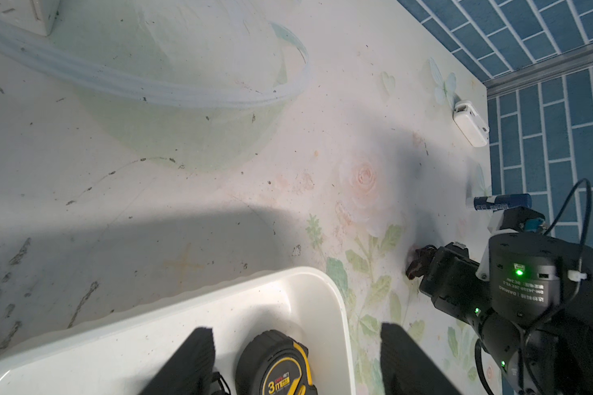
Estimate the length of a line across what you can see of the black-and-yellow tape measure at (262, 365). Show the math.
Actual size ≈ 6.1 cm
Edge pixels: (237, 365), (309, 365)
Size in the image = 309 - 237 = 72 px
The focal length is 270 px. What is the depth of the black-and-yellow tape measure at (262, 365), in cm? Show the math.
Depth = focal length * actual size / size in the image = 270 * 6.1 / 72 = 22.9 cm
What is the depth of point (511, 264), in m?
0.215
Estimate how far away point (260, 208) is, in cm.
26.5
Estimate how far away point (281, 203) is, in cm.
28.0
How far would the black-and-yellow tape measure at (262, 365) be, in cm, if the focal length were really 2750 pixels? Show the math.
Depth = focal length * actual size / size in the image = 2750 * 6.1 / 72 = 233.0 cm
